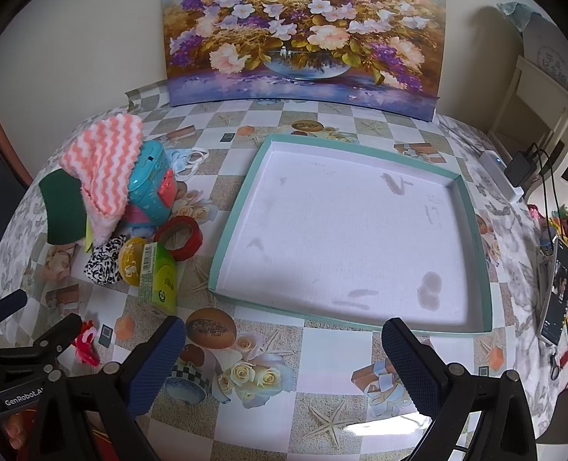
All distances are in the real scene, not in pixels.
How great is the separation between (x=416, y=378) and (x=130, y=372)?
101 mm

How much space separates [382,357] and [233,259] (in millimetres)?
177

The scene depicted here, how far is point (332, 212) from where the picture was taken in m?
0.268

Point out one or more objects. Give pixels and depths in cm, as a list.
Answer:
- turquoise toy [151,182]: 22.0 cm
- round yellow tin [133,261]: 20.6 cm
- checked tablecloth [335,366]: 18.0 cm
- teal tray [473,224]: 23.2 cm

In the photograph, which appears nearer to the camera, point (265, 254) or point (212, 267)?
point (212, 267)

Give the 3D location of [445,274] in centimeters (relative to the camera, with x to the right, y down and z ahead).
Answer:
(18.5, 4.6, 22.1)

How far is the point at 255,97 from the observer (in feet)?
1.430

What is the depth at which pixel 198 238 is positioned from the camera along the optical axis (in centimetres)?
24.4

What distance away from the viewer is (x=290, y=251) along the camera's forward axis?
242 millimetres

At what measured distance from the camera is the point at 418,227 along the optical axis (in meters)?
0.256

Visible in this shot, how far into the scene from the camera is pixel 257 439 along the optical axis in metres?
0.143

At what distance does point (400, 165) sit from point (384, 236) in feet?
0.405

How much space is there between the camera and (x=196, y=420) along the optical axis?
5.92 inches

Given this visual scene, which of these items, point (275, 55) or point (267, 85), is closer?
point (275, 55)

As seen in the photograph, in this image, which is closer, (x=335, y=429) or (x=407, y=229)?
(x=335, y=429)

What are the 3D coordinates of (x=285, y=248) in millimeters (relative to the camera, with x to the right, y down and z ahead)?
(1, 18, 244)

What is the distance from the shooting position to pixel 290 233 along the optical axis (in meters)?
0.254

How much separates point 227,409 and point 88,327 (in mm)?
173
